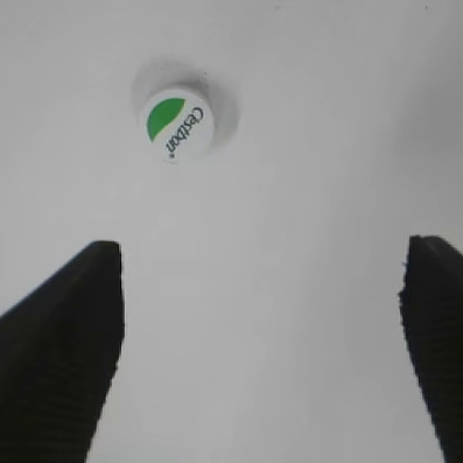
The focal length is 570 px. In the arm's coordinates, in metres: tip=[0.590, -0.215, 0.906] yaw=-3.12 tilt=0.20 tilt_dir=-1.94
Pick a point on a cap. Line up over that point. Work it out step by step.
Cap: pixel (179, 126)
Going straight down, the gripper lands at: (238, 150)
Offset right in the image ≈ -0.025 m
Offset up in the image ≈ 0.014 m
Image right, in the arm's axes = (cos(yaw), sin(yaw)) = (cos(-3.12), sin(-3.12)) = (-1.000, -0.022)
Image up, in the arm's axes = (-sin(yaw), cos(yaw)) = (0.022, -1.000)
Move = offset right · image right + offset up · image up = -0.025 · (-1.000, -0.022) + 0.014 · (0.022, -1.000) = (0.025, -0.013) m
Target = tip + move = (0.590, -0.215) + (0.025, -0.013) = (0.615, -0.228) m
Length of the move = √(0.025² + (-0.013)²) = 0.028 m
Lined up before moving (within 0.02 m)? 0.028 ≥ 0.02, so no
